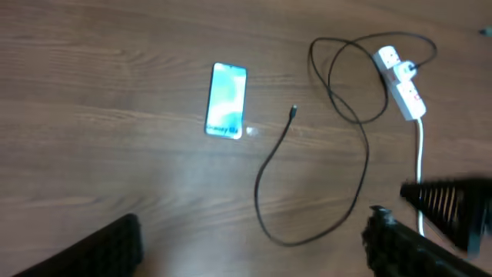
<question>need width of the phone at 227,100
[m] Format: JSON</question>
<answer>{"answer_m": 0.074}</answer>
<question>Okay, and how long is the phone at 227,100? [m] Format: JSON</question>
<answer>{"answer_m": 0.159}</answer>
